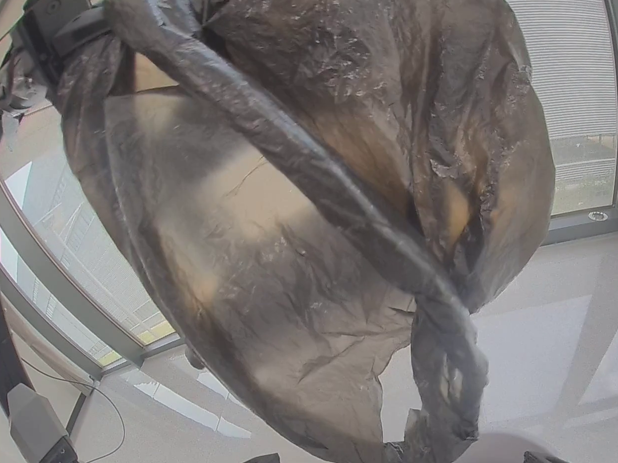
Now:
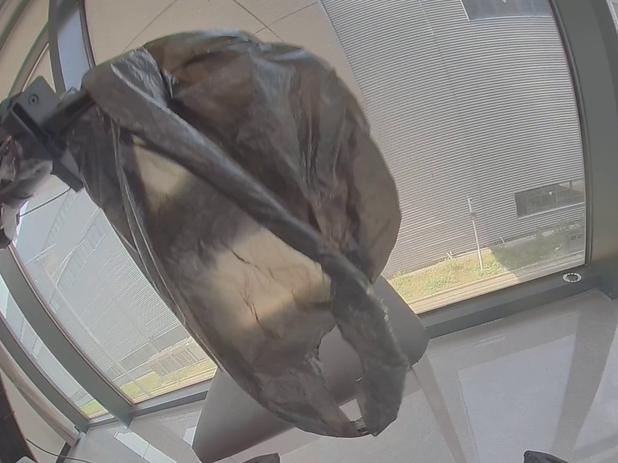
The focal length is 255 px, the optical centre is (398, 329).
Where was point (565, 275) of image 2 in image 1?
[591, 213]
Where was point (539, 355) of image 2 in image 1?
[558, 291]
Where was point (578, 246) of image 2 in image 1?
[606, 184]
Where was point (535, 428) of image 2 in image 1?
[550, 363]
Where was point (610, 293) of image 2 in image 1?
out of view
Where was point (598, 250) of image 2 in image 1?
out of view
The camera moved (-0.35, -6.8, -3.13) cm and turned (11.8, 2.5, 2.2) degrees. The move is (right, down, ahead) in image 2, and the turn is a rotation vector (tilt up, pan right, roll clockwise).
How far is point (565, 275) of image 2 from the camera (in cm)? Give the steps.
Same point in image 1: (591, 213)
Lens distortion: too large to triangulate
Depth by eye ≈ 86.0 cm
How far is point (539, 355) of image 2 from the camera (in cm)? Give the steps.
Same point in image 1: (558, 291)
Lens distortion: too large to triangulate
Depth by eye ≈ 72.6 cm
